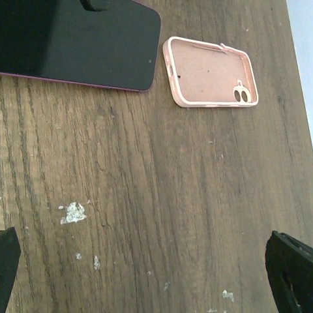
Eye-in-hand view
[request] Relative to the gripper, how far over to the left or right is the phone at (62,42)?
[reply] left by 60 millimetres
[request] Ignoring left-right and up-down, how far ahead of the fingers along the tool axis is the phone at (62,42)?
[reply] 123 millimetres
